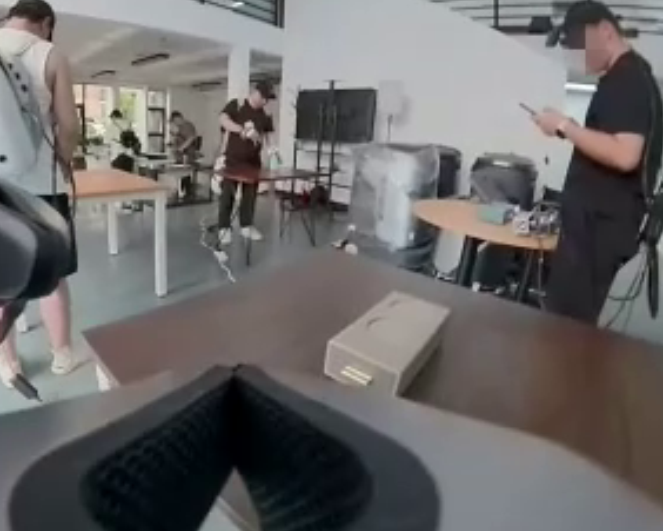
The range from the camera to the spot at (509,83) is 3514 mm.
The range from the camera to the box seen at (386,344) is 568 mm.
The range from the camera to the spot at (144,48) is 4356 mm.
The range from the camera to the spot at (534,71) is 3343 mm.
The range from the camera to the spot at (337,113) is 4423 mm.
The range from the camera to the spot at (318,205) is 5153 mm.
